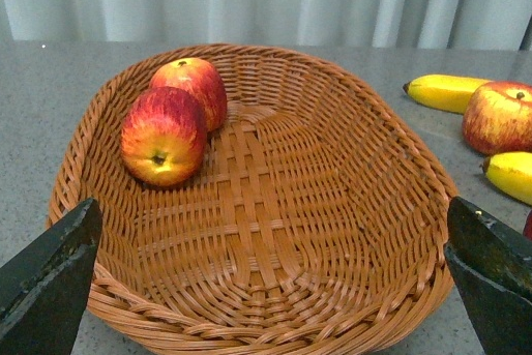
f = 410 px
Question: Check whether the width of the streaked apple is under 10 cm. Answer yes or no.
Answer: Yes

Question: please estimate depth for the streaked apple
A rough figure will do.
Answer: 29 cm

